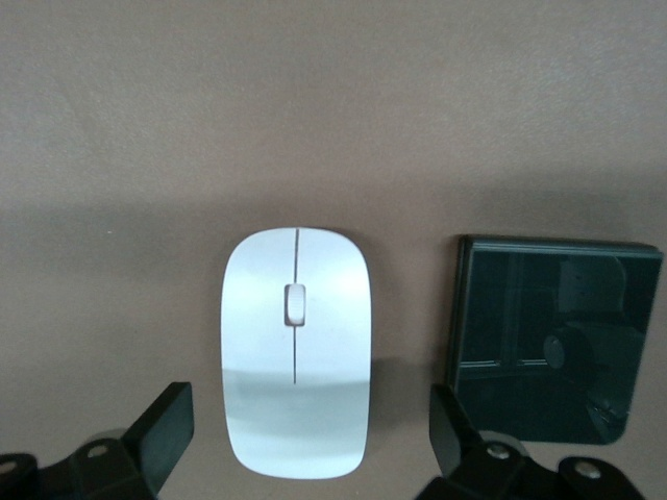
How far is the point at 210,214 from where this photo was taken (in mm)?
163

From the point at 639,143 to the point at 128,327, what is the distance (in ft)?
0.721

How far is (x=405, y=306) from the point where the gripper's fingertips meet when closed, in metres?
0.056

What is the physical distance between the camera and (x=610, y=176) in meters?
0.155

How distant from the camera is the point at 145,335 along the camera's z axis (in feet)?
0.575

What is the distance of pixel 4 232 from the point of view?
16.7cm

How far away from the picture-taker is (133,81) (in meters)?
0.153

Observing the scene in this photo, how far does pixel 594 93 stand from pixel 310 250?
0.121 metres

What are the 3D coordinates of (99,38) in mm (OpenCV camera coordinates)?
(-89, -81, 150)

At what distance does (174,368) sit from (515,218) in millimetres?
158

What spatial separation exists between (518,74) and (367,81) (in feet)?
0.184

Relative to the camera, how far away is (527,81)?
149mm

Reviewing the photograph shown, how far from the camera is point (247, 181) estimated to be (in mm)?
160

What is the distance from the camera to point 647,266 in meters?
0.149

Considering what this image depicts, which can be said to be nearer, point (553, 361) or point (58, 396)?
point (553, 361)

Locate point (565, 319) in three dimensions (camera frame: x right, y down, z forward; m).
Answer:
(0.088, 0.025, 0.155)

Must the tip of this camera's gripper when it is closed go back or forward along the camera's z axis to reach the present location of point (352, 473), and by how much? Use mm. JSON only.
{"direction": "forward", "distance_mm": 22}

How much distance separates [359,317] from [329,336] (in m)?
0.013

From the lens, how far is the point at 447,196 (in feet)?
0.520

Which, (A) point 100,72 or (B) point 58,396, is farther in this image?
(B) point 58,396

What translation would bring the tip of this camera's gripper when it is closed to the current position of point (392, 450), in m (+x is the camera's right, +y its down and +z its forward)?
(0.036, 0.027, 0.019)

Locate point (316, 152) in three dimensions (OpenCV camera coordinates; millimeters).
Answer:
(-8, -39, 156)

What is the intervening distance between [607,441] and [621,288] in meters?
0.066

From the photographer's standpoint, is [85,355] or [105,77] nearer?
[105,77]

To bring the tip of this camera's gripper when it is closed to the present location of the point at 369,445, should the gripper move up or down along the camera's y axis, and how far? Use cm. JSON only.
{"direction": "down", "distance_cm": 2.5}
